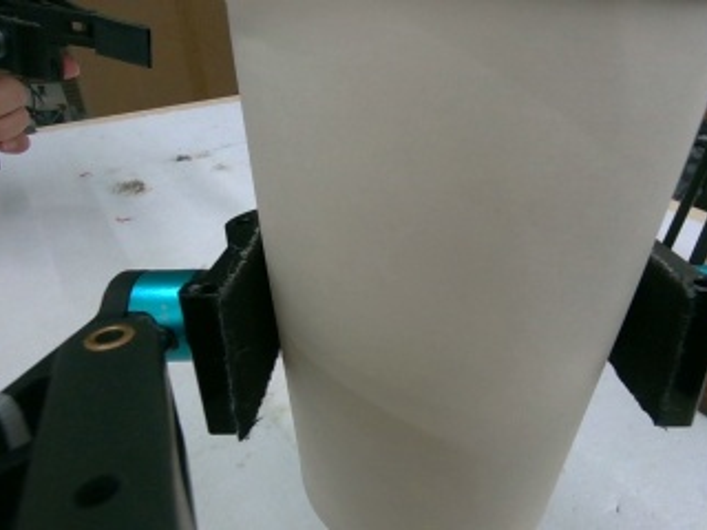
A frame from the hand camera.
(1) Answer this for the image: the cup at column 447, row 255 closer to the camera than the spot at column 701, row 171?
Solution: Yes.
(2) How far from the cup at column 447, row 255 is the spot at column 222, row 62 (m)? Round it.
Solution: 1.96 m.
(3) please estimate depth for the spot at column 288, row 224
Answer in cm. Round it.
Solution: 7 cm.
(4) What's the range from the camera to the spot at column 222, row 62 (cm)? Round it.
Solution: 181 cm.
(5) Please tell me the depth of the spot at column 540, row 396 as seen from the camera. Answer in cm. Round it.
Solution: 7 cm.
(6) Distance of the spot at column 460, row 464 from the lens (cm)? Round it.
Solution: 8 cm.
